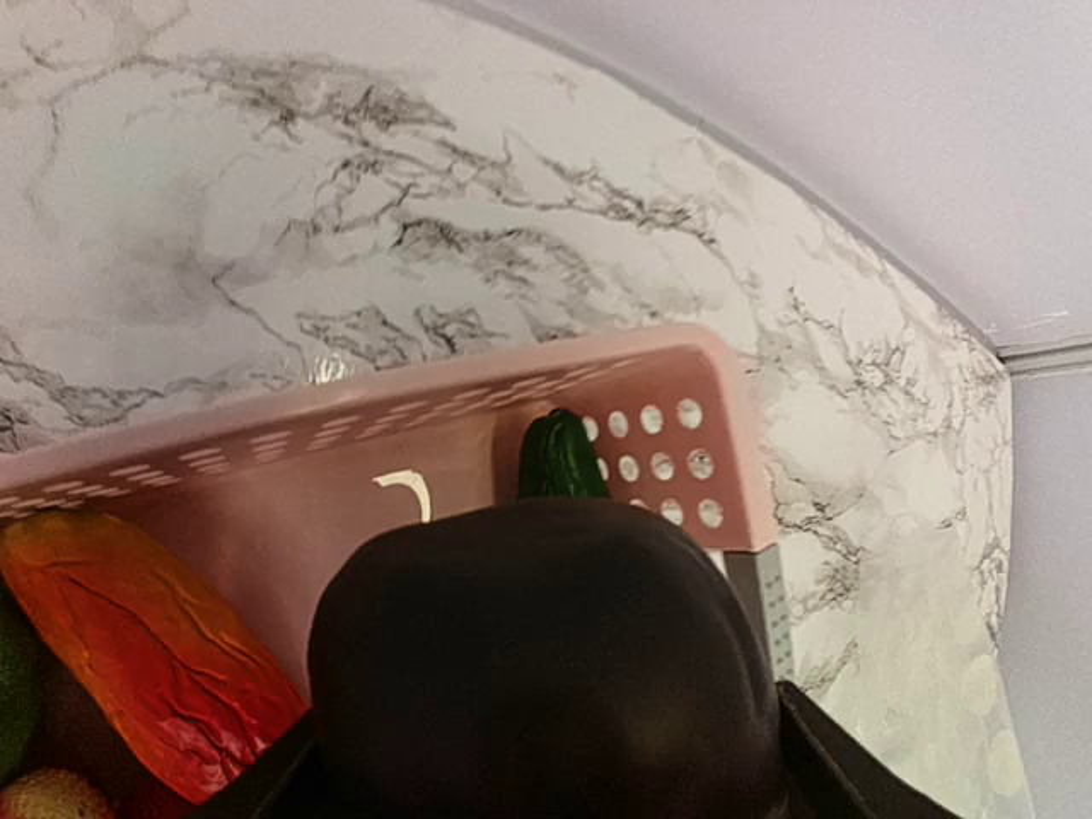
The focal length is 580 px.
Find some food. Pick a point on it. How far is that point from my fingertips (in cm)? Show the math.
Where the fingertips would meet: at (562, 720), depth ≈ 9.3 cm
Food: at (558, 468), depth ≈ 17.4 cm
Ahead = object depth - fingertip depth = 17.4 - 9.3 = 8.1 cm
Right of the fingertips ≈ 0.0 cm
Down from the fingertips ≈ -3.9 cm
Distance = sqrt(ahead^2 + right^2 + down^2) = sqrt(8.1^2 + 0.0^2 + (-3.9)^2) = 9.0 cm
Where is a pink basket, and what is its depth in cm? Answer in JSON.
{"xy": [263, 490], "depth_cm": 16.1}
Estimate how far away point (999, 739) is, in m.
0.47
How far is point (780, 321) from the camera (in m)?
0.30
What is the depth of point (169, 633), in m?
0.11
